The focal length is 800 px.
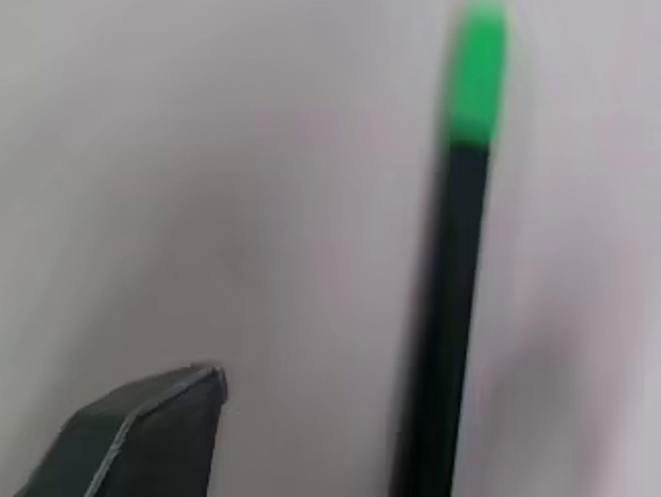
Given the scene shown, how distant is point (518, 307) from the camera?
16.8cm

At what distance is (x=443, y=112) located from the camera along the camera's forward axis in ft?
0.601

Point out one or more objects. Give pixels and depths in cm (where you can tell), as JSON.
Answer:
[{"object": "bright green cap", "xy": [479, 59]}, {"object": "marker", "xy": [436, 356], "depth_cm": 16.1}]

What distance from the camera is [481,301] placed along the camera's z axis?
16.7cm

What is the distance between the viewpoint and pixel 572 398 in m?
0.162

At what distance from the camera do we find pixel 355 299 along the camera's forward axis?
16.3cm

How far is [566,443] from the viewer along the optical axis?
6.25 inches

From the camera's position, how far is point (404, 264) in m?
0.168

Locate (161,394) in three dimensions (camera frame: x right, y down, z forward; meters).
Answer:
(-0.017, 0.015, 0.081)

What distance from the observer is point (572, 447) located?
0.159 m
